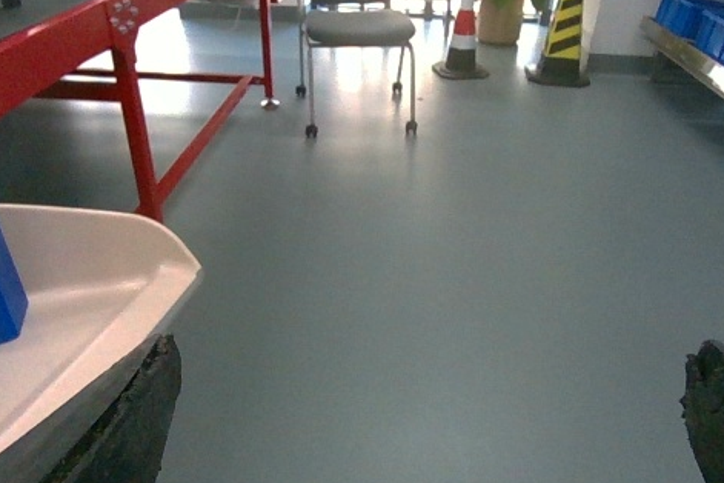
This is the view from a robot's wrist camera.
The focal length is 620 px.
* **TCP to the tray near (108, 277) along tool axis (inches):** 6.4
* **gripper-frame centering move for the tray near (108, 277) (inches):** 5.5 left, 4.0 down
